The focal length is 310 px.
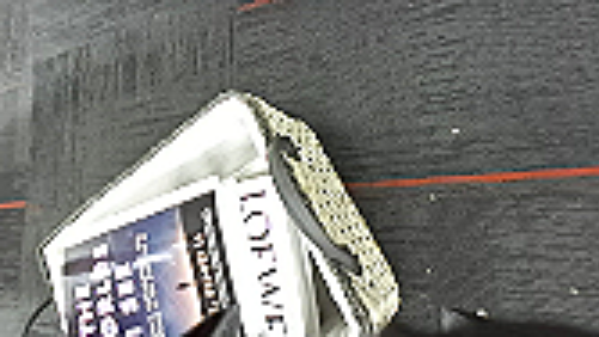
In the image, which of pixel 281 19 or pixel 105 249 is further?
pixel 281 19

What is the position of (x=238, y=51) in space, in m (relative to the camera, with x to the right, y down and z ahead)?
(-0.107, -0.204, 0.546)

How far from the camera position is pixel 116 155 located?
639 millimetres

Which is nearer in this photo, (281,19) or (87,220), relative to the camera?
(87,220)

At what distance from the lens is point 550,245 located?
0.349 m

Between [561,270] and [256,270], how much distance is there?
32.9 cm

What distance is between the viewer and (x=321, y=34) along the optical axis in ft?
1.603

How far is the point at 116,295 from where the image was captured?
0.340m

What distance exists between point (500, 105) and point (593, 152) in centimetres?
10.3

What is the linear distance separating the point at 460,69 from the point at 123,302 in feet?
1.603

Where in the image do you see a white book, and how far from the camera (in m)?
(270, 259), 0.322 m

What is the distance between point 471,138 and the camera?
0.392 metres

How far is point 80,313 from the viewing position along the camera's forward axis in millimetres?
361

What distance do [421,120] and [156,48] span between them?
529 millimetres

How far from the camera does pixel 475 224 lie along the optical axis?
38.1cm

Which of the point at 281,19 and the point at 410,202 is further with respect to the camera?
the point at 281,19

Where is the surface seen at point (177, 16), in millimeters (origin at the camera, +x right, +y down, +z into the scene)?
(-240, -301, 612)

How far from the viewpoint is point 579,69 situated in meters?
0.356
